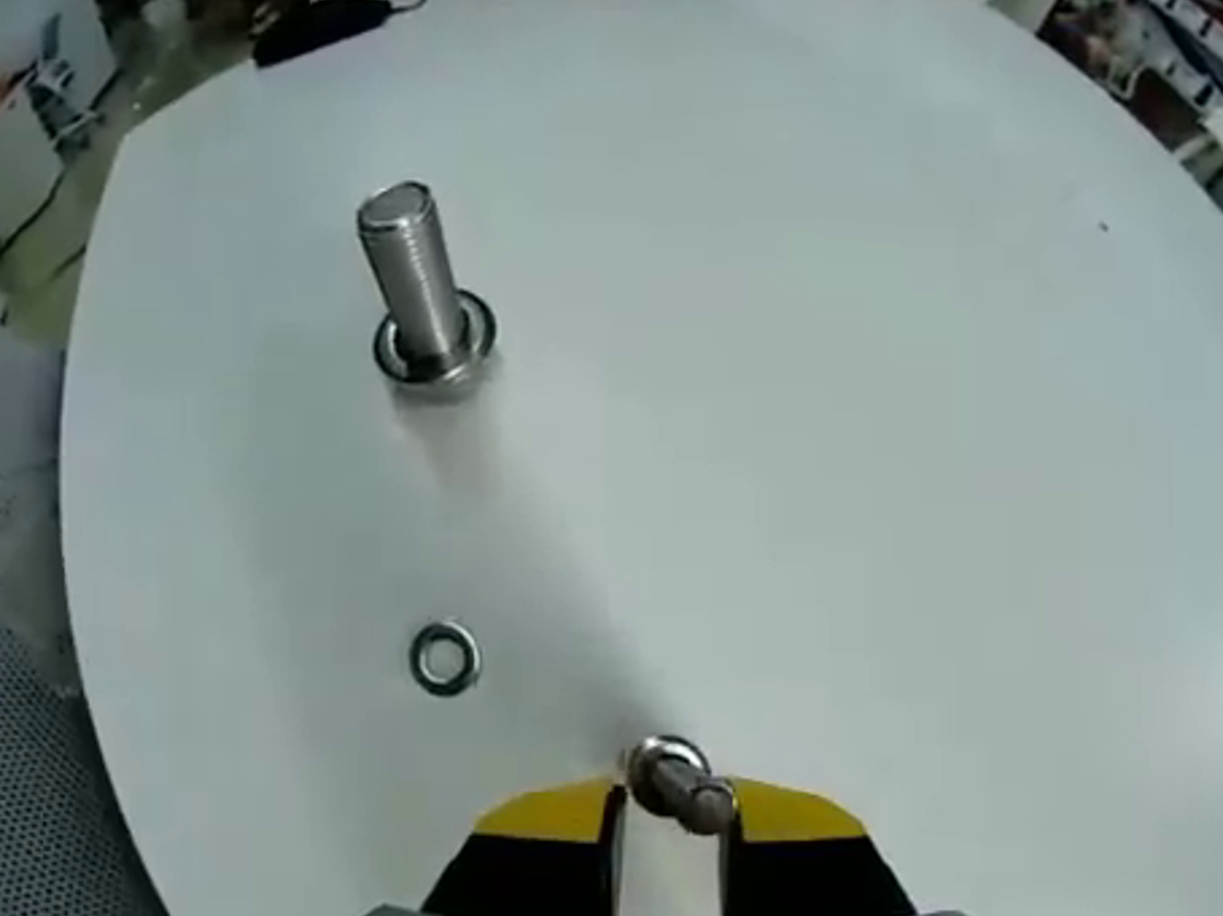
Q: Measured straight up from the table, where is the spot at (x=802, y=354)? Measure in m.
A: 0.000 m.
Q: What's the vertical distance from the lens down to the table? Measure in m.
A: 0.146 m.
